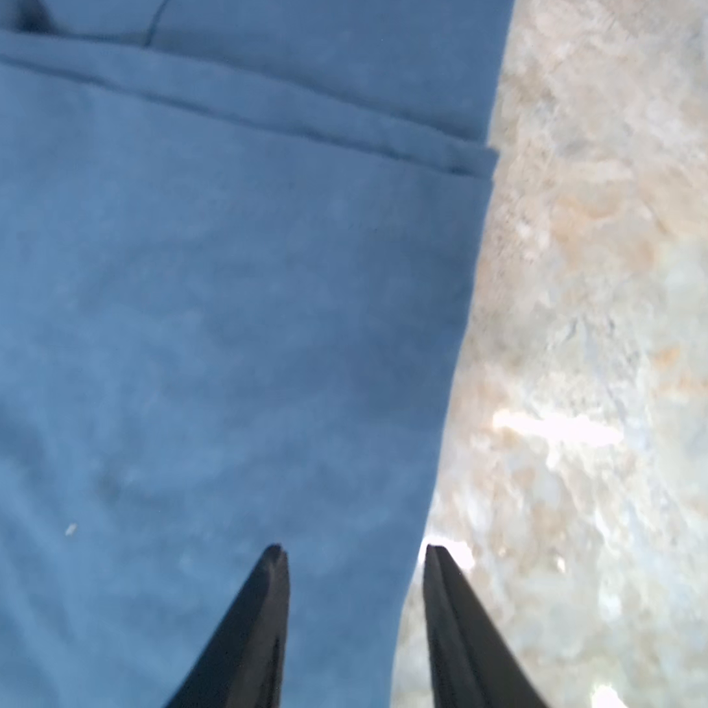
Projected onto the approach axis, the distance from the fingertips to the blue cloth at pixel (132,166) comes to 7.5 cm.
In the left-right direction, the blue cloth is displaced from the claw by 7.3 cm to the left.
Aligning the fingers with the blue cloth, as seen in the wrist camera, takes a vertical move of 6.7 cm up.
